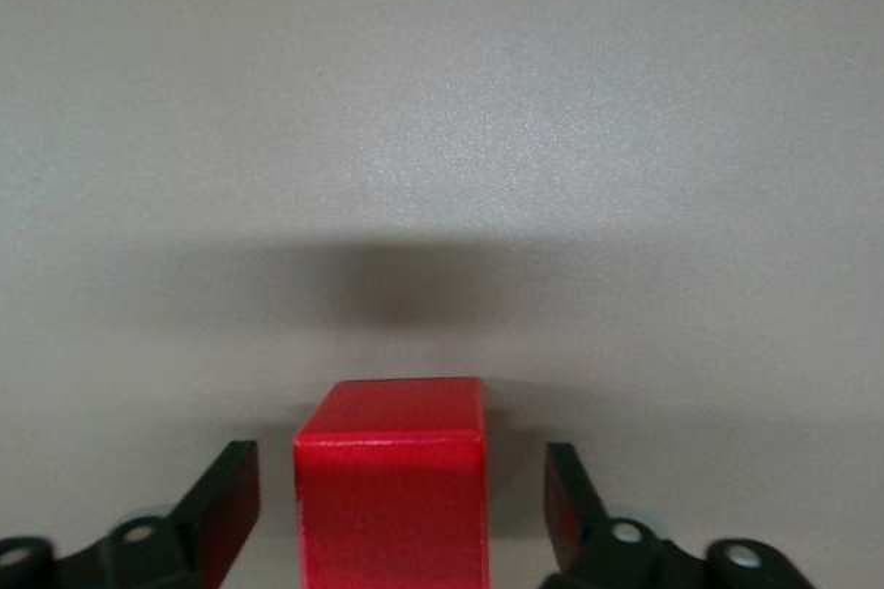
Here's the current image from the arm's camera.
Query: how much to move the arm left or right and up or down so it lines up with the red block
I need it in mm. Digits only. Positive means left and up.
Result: (2, 12)
